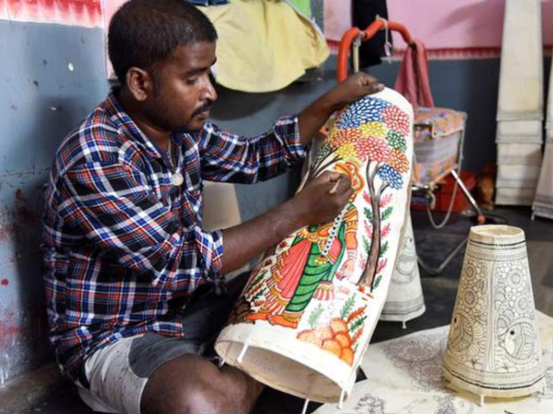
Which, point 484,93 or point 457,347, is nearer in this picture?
point 457,347

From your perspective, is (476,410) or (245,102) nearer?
(476,410)

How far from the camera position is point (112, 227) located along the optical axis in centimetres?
106

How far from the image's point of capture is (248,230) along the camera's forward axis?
1.14m

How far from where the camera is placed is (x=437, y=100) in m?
3.68

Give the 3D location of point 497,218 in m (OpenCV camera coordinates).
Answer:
(1.13, 0.06, 3.00)

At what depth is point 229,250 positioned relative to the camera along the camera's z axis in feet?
3.70

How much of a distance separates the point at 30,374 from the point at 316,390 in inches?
29.1

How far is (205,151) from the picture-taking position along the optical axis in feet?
4.82

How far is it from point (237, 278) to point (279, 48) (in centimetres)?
92

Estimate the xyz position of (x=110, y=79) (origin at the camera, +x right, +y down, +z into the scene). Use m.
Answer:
(-0.44, -0.34, 1.57)

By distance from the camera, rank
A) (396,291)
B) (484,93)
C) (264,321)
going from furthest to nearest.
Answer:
(484,93)
(396,291)
(264,321)

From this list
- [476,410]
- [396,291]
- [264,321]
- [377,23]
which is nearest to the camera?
[264,321]

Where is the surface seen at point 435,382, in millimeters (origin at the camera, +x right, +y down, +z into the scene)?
(386, 425, 1418)

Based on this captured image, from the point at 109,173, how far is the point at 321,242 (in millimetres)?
418

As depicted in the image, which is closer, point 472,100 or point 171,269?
point 171,269

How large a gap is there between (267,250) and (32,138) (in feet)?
2.06

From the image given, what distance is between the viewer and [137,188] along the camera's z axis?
1089 mm

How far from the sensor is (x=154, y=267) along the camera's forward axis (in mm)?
1093

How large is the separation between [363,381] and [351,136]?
601 millimetres

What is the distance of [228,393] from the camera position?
1.12 m

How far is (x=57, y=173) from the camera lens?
3.61 feet

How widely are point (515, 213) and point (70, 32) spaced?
99.8 inches
